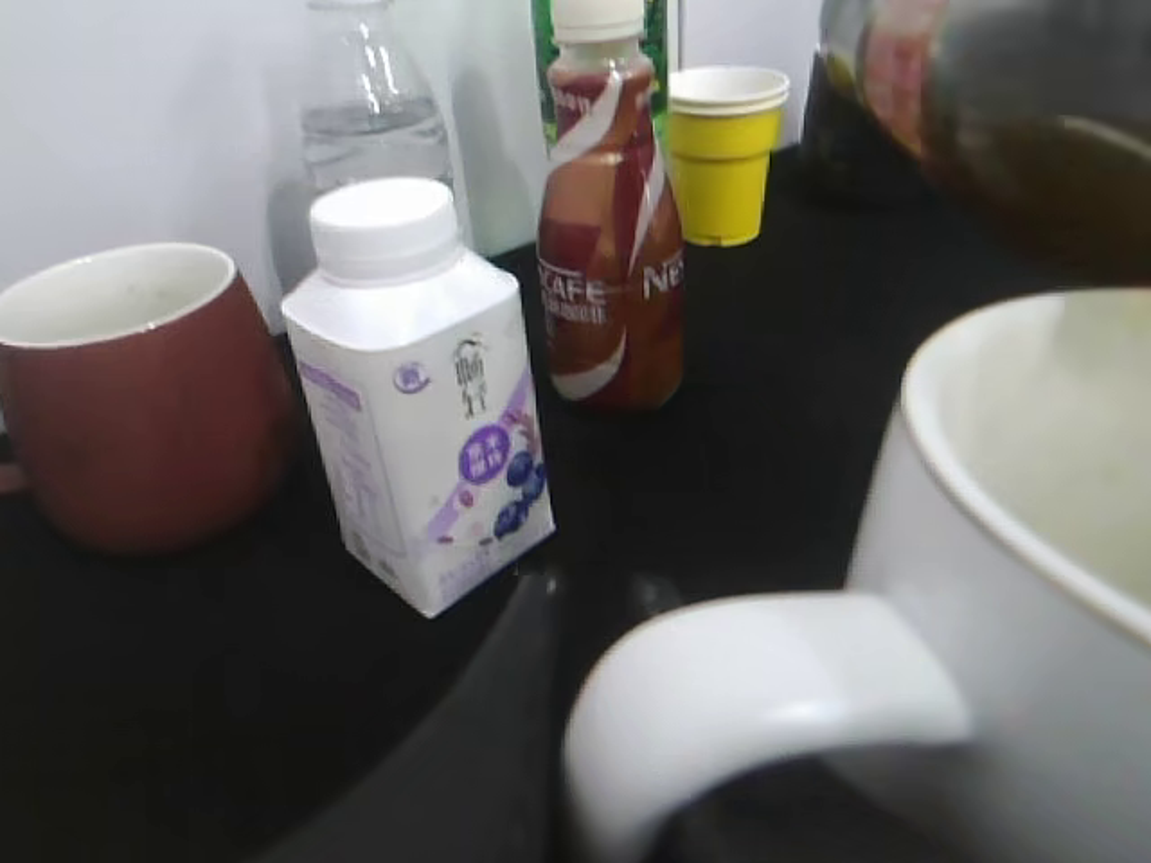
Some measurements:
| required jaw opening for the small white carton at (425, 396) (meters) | 0.067 |
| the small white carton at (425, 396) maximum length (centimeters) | 12.5 |
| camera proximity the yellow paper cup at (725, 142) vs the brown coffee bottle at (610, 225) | brown coffee bottle |
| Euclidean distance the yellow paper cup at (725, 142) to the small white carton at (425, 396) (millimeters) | 297 |
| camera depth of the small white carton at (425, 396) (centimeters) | 23.7 |
